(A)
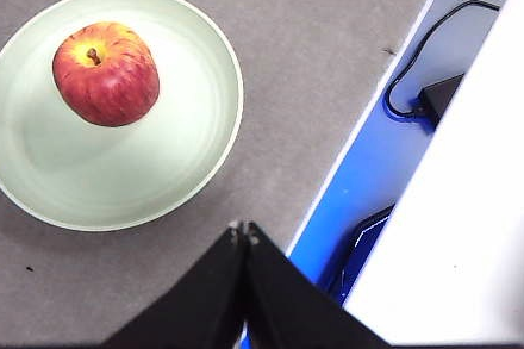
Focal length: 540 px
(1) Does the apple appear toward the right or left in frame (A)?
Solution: left
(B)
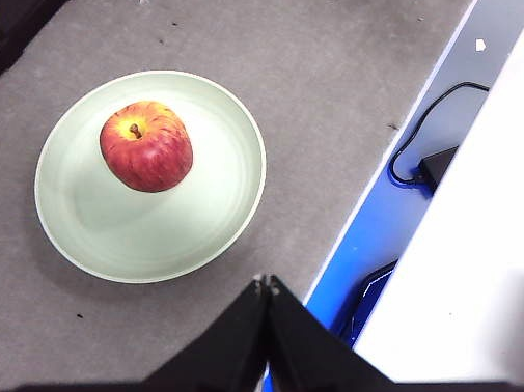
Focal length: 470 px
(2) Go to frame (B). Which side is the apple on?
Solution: left
